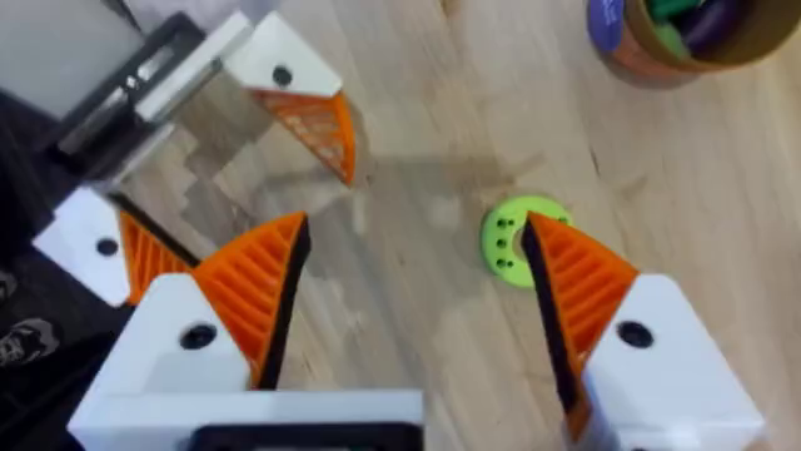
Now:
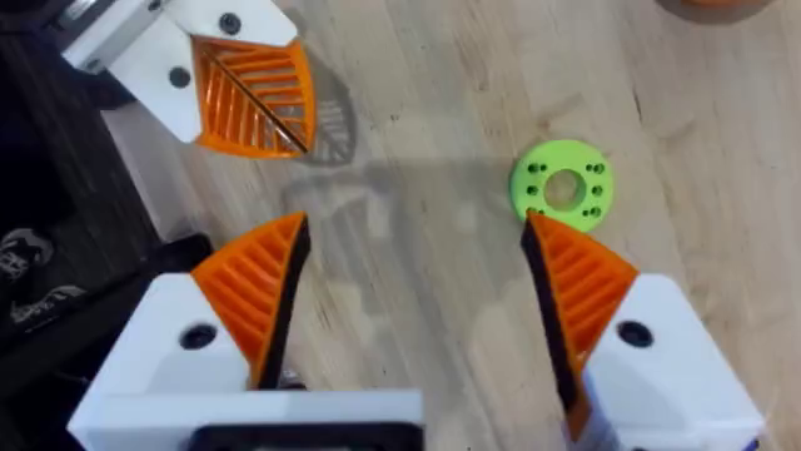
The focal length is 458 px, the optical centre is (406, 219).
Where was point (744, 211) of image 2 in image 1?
[693, 256]
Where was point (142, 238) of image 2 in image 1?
hidden
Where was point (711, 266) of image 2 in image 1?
hidden
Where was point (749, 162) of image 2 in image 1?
[695, 212]
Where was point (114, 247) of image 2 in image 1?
hidden
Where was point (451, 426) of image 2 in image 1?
out of view
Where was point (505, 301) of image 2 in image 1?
[478, 346]
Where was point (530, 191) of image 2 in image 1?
[499, 243]
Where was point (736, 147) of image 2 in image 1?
[684, 198]
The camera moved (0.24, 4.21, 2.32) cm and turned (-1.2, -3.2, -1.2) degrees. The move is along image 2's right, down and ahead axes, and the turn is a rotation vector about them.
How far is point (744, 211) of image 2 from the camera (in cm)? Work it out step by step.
In image 1: (693, 256)
Lens distortion: small
With the camera's turn undone = (693, 256) rotated by (1.2, 3.2, 1.2) degrees = (729, 254)
Parallax in y = 254 - 211 = 43 px
Pixels from centre = 254 - 219 = 35 px
Depth = (focal length · move down - pixels from centre · move ahead) / parallax = (458 · 4.21 - 35 · 2.32) / 43 = (1928.18 - 81.2) / 43 = 1846.98 / 43 = 43.0 cm
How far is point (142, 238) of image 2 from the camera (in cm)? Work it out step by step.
In image 1: hidden, so can't triangulate
Estimated depth ≈ 137.7 cm
